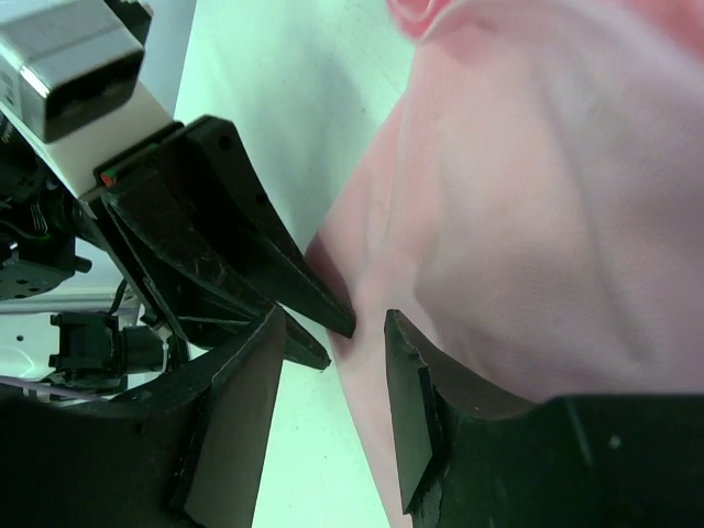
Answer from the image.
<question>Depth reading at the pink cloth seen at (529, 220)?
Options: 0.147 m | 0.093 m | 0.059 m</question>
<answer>0.147 m</answer>
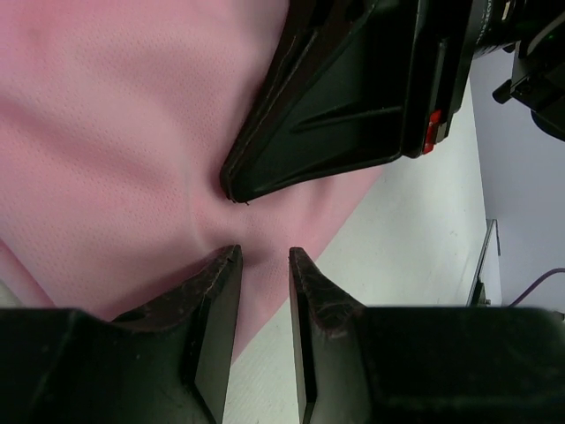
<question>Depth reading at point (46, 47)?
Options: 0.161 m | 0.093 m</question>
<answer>0.093 m</answer>
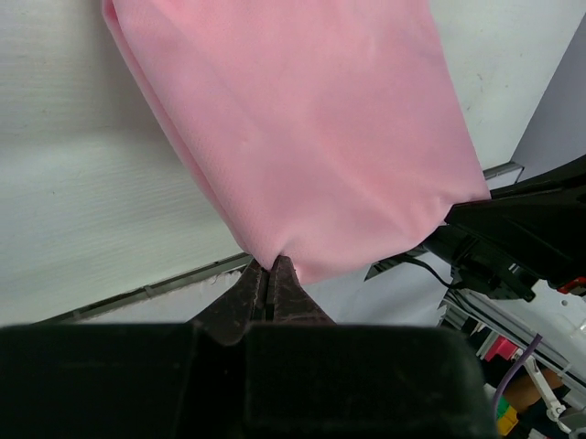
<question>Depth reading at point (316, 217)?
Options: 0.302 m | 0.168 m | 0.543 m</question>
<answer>0.168 m</answer>
